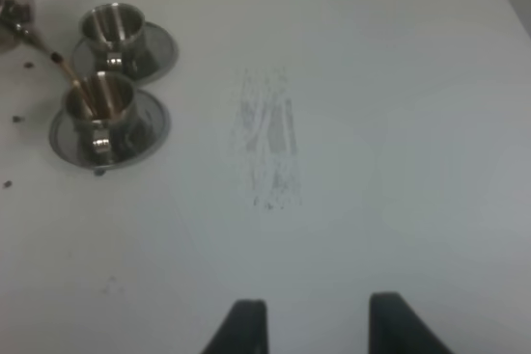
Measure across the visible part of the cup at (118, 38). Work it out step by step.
Real size ≈ 5.0 cm
Edges: (85, 40), (145, 38)
Size in the image = √((145 − 85)² + (40 − 38)²) = 60 px
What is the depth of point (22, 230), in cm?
42.9
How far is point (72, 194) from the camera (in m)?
0.451
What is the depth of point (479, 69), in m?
0.549
